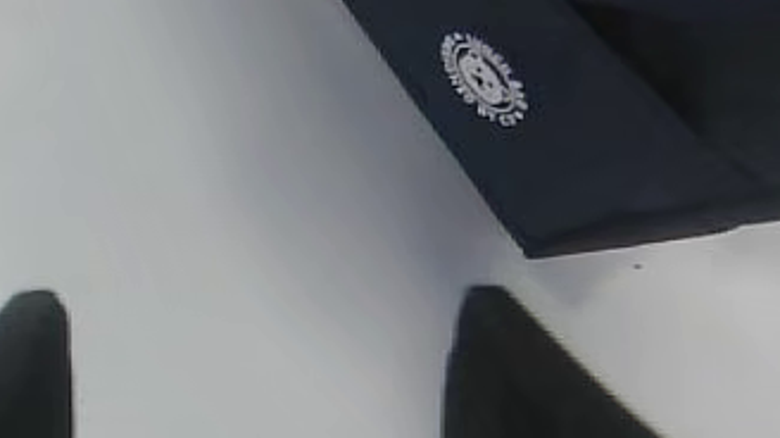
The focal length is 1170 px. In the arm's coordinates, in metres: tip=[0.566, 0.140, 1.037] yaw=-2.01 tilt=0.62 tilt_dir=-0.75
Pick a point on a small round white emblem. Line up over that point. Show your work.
Small round white emblem: at (483, 74)
Where the gripper would land: (75, 339)
Offset right in the image ≈ 0.110 m
Offset up in the image ≈ 0.076 m
Image right, in the arm's axes = (cos(yaw), sin(yaw)) = (cos(-2.01), sin(-2.01)) = (-0.425, -0.905)
Image up, in the arm's axes = (-sin(yaw), cos(yaw)) = (0.905, -0.425)
Move = offset right * image right + offset up * image up = 0.110 * (-0.425, -0.905) + 0.076 * (0.905, -0.425) = (0.022, -0.132) m
Target = tip + move = (0.566, 0.140) + (0.022, -0.132) = (0.588, 0.008) m
Length of the move = sqrt(0.022^2 + (-0.132)^2) = 0.134 m
Lined up already (within 0.02 m)? 0.134 >= 0.02, so no
